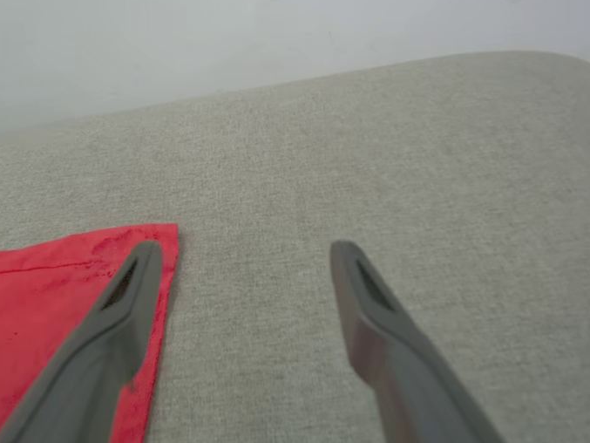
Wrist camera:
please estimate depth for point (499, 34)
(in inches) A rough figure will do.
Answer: It's roughly 21 inches from the lens.
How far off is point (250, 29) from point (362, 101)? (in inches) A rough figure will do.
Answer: Roughly 10 inches in a straight line.
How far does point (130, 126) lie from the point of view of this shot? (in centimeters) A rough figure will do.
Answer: Around 33 centimeters.
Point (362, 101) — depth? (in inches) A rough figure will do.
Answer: 13 inches, roughly.
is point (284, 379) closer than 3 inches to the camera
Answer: No.
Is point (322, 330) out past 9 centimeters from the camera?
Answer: Yes.
